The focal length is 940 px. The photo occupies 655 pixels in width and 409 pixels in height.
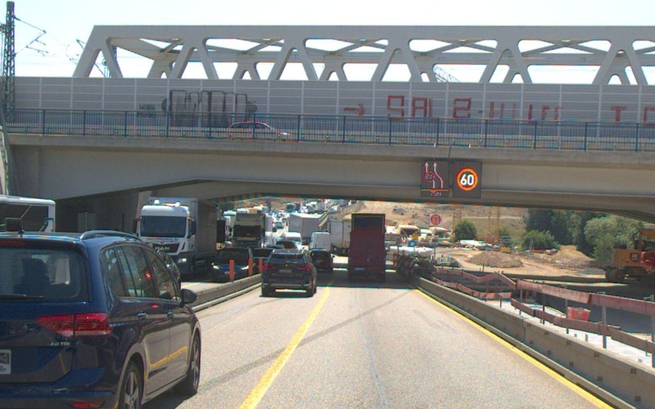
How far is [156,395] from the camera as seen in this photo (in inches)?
332

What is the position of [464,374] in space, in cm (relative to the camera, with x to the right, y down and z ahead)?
(180, 213, 1224)

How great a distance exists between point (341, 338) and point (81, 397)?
445 inches

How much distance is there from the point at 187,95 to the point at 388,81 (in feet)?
44.2

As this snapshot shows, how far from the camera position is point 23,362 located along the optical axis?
20.2 ft

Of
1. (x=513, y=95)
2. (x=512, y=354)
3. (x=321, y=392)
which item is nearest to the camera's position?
(x=321, y=392)

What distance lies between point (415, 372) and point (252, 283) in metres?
25.5

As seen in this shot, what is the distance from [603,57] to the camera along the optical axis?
6641 centimetres

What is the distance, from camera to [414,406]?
9.52 meters

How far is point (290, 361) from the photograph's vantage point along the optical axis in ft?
44.4

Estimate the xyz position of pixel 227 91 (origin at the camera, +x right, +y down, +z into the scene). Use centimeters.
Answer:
(-644, -691, 6207)

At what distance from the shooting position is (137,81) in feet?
209

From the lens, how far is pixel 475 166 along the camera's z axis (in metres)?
44.6

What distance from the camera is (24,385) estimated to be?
20.0 ft

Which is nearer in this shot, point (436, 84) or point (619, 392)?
point (619, 392)

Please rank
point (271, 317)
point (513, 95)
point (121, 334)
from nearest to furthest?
point (121, 334)
point (271, 317)
point (513, 95)

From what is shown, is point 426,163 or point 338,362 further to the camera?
point 426,163

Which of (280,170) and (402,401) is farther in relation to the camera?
(280,170)

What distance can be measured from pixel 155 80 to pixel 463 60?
2422 centimetres

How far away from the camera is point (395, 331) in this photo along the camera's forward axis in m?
18.9

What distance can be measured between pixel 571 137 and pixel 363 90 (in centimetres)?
1710

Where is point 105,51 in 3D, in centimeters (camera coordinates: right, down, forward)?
(-1501, -988, 6562)

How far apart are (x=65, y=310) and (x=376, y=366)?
7196 millimetres
